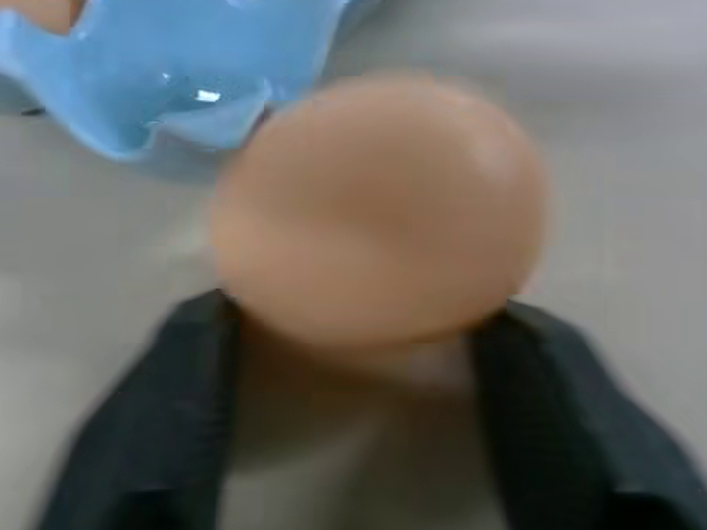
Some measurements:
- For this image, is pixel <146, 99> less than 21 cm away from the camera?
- Yes
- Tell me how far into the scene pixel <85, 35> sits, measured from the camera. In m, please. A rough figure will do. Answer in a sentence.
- The camera is separated from pixel <85, 35> by 0.11 m.
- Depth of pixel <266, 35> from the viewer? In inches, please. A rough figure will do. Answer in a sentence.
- From where the picture was taken, pixel <266, 35> is about 4 in away.
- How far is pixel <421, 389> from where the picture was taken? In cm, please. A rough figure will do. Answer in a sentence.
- Relative to the camera, pixel <421, 389> sits at a depth of 9 cm.
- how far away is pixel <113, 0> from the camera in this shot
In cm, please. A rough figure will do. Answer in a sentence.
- From the viewpoint of this photo, pixel <113, 0> is 11 cm away.
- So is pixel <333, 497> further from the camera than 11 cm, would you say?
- No
